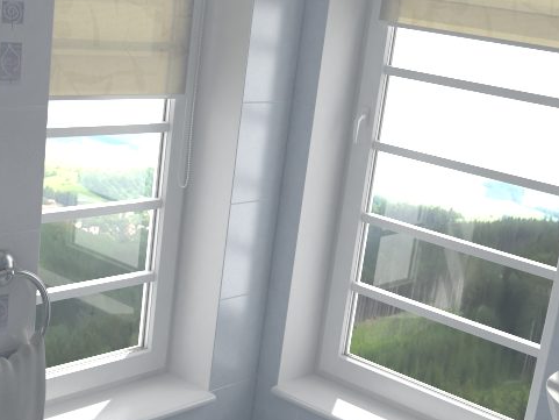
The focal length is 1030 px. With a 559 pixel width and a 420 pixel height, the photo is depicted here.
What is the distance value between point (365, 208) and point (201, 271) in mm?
612

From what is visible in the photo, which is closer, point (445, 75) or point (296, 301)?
point (445, 75)

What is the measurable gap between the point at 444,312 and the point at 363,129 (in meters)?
0.68

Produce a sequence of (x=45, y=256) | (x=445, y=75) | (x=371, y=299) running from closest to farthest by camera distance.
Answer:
(x=45, y=256) < (x=445, y=75) < (x=371, y=299)

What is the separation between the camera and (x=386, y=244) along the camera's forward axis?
3555 mm

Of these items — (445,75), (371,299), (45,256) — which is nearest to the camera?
(45,256)

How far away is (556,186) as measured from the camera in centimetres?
313

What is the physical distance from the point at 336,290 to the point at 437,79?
0.84 meters

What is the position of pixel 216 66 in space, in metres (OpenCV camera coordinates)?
(-0.20, -0.46, 3.36)

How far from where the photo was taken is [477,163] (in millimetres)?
3303

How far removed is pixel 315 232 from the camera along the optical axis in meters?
3.61

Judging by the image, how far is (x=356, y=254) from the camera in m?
3.63

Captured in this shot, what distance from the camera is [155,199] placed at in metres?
3.40

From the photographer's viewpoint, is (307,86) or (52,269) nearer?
(52,269)

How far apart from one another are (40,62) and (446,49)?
1.33 metres

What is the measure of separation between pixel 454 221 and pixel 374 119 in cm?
45

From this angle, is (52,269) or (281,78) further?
(281,78)

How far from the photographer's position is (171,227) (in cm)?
346

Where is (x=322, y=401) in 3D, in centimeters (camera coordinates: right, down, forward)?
(15, 67, 356)

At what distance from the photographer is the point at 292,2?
133 inches

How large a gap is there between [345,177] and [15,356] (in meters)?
1.39

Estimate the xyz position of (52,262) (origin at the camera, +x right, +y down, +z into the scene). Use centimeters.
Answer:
(-69, 16, 313)

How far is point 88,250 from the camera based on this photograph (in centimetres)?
323
